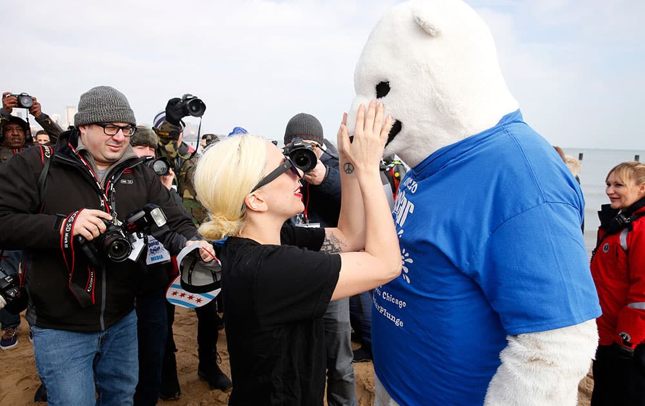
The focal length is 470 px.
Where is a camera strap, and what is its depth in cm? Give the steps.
Position in the image: (69, 259)
Endpoints: (66, 218), (86, 307)
Span in pixels = √((86 - 66)² + (307 - 218)²) = 91 px
Physical span ≈ 28.5 cm
Distance = focal length × physical span / span in pixels = 470 × 28.5 / 91 = 147.2 cm
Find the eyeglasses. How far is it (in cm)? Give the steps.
Position in the image: (278, 173)
Endpoints: (250, 192), (295, 164)
Span in pixels = √((295 - 250)² + (192 - 164)²) = 53 px
Physical span ≈ 13.0 cm
Distance = focal length × physical span / span in pixels = 470 × 13.0 / 53 = 115.3 cm
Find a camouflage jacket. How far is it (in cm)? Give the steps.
Position in the image: (184, 175)
Endpoints: (168, 138), (200, 223)
Span in pixels = √((200 - 168)² + (223 - 138)²) = 91 px
Physical span ≈ 53.6 cm
Distance = focal length × physical span / span in pixels = 470 × 53.6 / 91 = 276.8 cm
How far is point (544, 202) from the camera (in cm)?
90.8
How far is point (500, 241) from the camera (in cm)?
93.5
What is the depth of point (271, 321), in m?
1.028
